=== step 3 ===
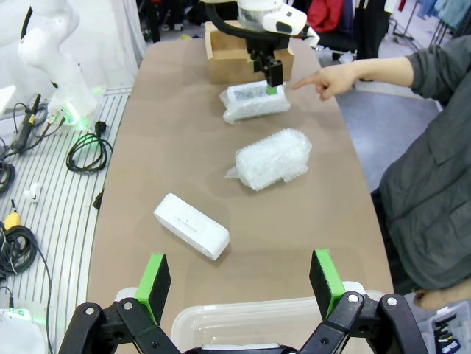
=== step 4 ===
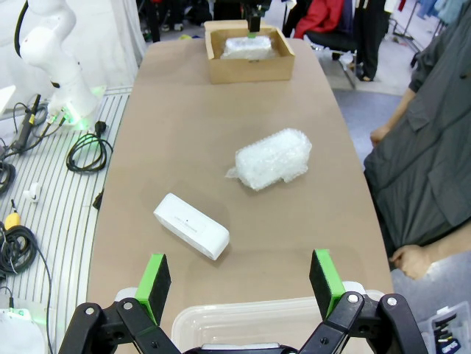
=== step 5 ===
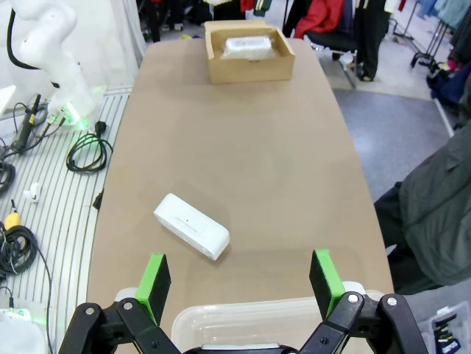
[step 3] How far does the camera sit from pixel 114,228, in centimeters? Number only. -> 50.7
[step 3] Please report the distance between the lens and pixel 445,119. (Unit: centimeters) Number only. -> 46.4
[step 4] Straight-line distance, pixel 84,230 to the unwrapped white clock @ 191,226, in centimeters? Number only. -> 39.3
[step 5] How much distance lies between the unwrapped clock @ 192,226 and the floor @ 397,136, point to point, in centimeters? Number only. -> 213.0
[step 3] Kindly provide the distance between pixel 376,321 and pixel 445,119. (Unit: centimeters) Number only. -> 59.7
